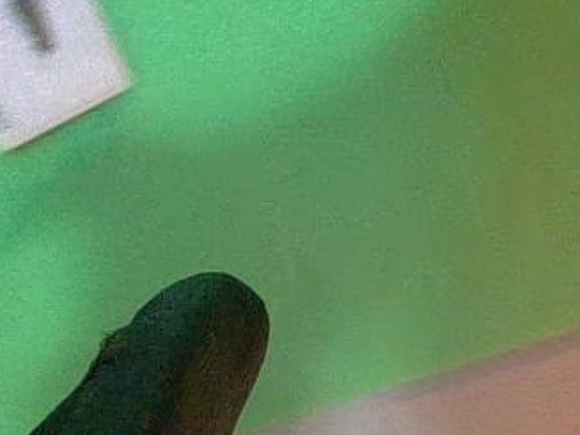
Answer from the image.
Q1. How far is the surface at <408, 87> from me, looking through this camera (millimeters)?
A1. about 259 millimeters

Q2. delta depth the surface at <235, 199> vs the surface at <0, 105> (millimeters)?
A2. about 44 millimeters

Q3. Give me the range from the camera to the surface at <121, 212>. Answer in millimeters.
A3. about 251 millimeters

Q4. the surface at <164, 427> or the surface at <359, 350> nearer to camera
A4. the surface at <164, 427>

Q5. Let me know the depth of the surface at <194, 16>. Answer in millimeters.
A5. about 227 millimeters

